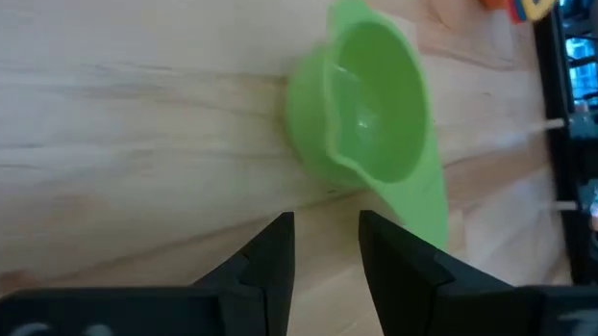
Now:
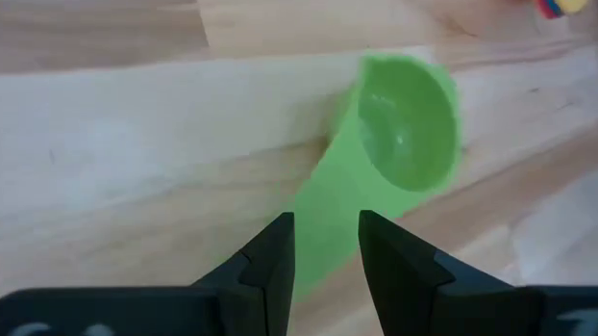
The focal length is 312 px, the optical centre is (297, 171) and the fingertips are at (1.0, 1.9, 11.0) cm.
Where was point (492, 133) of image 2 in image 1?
[453, 123]
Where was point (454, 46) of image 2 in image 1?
[431, 30]
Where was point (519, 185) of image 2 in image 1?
[472, 177]
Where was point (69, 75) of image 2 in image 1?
out of view
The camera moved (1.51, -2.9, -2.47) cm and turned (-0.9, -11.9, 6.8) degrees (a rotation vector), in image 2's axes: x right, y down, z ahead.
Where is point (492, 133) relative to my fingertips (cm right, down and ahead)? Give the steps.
Same point in image 1: (453, 123)
Lens distortion: small
Without the rotation = (453, 123) rotated by (0.9, 11.9, -6.8) degrees = (537, 86)
Disparity in y = 86 − 133 = -47 px
Pixels from centre = 86 − 171 = -85 px
Depth = (focal length × move down − pixels from centre × move ahead) ÷ disparity = (312 × (-2.9) − (-85) × (-2.47)) ÷ (-47) = (-904.8 − 209.95) ÷ (-47) = -1114.75 ÷ (-47) = 23.7 cm
Right of the camera = (x − centre x) × depth ÷ focal length = (492 − 297) × 23.7 ÷ 312 = 14.8 cm
Down from the camera = (y − centre y) × depth ÷ focal length = (133 − 171) × 23.7 ÷ 312 = -2.9 cm
From the fingertips = (right, down, depth) − fingertips = (14.8, -2.9, 23.7) − (1.0, 1.9, 11.0) = (13.8, -4.8, 12.7) cm
Between the fingers? no
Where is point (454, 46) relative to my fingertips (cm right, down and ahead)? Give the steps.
Same point in image 1: (431, 30)
Lens distortion: small
Without the rotation = (431, 30) rotated by (0.9, 11.9, -6.8) degrees = (497, -14)
Disparity in y = -14 − 46 = -60 px
Pixels from centre = -14 − 171 = -185 px
Depth = (focal length × move down − pixels from centre × move ahead) ÷ disparity = (312 × (-2.9) − (-185) × (-2.47)) ÷ (-60) = (-904.8 − 456.95) ÷ (-60) = -1361.75 ÷ (-60) = 22.7 cm
Right of the camera = (x − centre x) × depth ÷ focal length = (454 − 297) × 22.7 ÷ 312 = 11.4 cm
Down from the camera = (y − centre y) × depth ÷ focal length = (46 − 171) × 22.7 ÷ 312 = -9.1 cm
From the fingertips = (right, down, depth) − fingertips = (11.4, -9.1, 22.7) − (1.0, 1.9, 11.0) = (10.4, -11.0, 11.7) cm
Between the fingers? no
